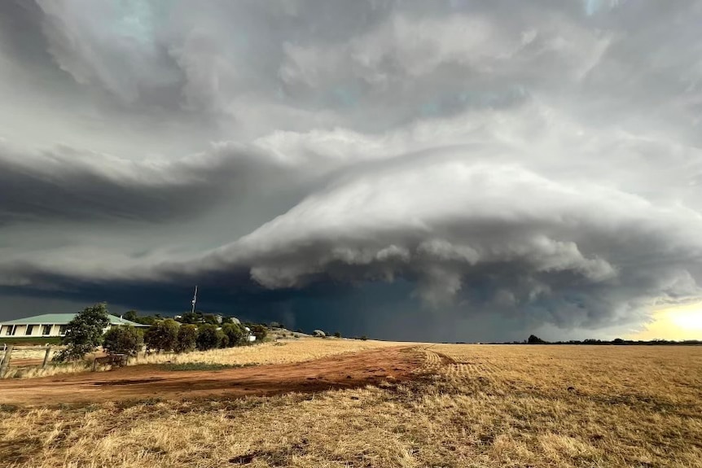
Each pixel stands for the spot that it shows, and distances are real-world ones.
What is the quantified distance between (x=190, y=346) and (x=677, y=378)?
72.4 meters

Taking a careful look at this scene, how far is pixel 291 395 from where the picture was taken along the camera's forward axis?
2453 cm

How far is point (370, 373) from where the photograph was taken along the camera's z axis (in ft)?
127

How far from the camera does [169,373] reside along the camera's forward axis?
129 ft

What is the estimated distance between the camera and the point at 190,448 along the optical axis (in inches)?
527

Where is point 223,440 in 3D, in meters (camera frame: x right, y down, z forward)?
(-5.09, 8.26, 14.49)

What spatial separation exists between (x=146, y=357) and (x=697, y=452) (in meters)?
60.8

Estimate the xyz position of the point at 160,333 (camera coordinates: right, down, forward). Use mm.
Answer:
(-33667, 17515, 63969)

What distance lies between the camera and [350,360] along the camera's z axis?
5512 centimetres

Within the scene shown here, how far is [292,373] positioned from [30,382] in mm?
22557

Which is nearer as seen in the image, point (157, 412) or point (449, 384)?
point (157, 412)

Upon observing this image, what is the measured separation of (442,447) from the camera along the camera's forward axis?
14570mm

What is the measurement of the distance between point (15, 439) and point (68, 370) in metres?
31.0

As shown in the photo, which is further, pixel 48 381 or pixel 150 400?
pixel 48 381

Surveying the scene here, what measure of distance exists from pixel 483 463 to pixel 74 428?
16783mm

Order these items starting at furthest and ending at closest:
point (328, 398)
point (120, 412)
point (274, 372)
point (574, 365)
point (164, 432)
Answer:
point (574, 365) → point (274, 372) → point (328, 398) → point (120, 412) → point (164, 432)

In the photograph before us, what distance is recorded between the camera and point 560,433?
17109 millimetres

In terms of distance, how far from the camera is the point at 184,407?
20.4 metres

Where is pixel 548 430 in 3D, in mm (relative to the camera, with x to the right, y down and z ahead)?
(9312, 9293, 17109)

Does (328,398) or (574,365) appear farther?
(574,365)

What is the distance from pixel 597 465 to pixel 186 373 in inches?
1474

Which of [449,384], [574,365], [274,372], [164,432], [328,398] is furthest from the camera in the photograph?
[574,365]

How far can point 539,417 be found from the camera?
19969mm
